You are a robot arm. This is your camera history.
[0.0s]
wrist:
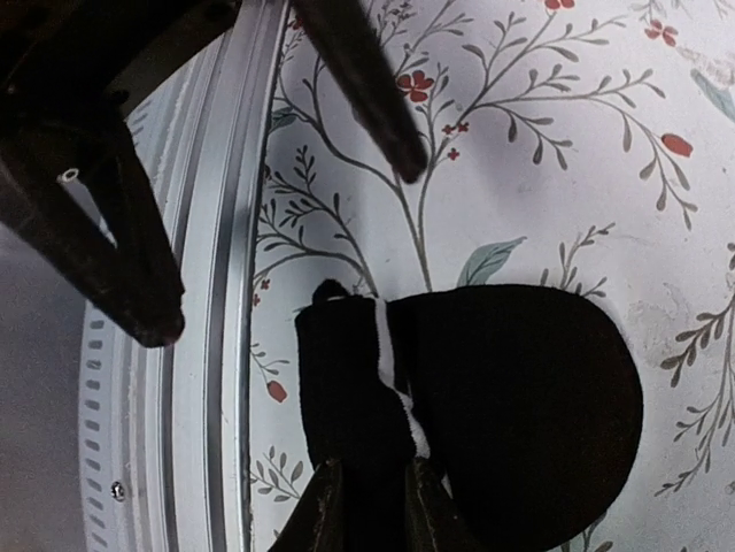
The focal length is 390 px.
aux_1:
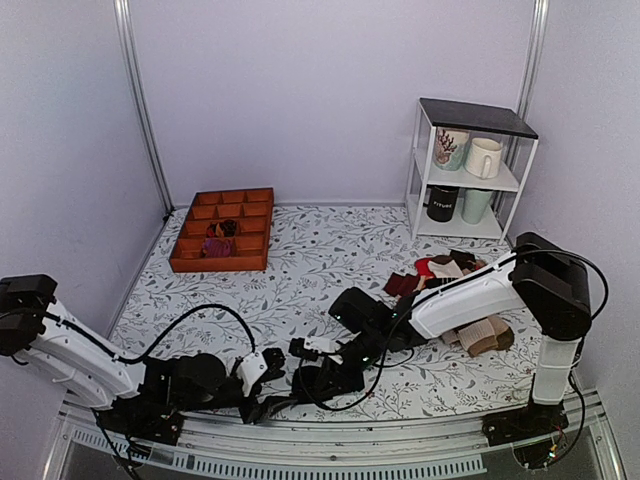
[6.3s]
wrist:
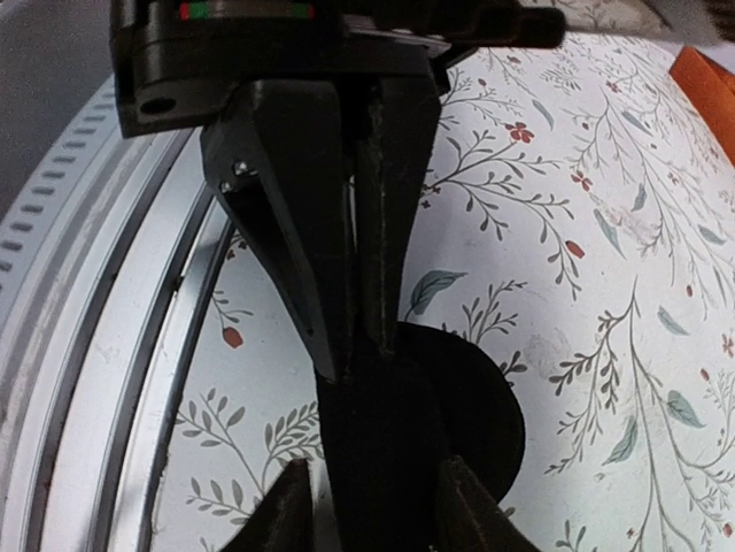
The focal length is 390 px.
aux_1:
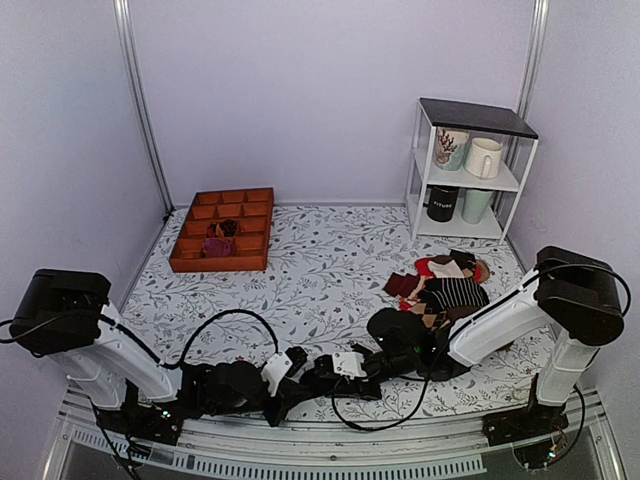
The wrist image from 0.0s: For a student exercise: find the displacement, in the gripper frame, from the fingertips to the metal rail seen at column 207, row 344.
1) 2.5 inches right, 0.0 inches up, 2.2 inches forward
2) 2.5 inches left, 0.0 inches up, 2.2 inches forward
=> 2
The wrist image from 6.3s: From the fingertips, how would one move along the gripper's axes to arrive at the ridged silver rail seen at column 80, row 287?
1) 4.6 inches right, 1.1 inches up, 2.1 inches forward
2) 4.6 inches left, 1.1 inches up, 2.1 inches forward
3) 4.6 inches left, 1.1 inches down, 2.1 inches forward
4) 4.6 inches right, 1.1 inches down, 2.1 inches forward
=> 2
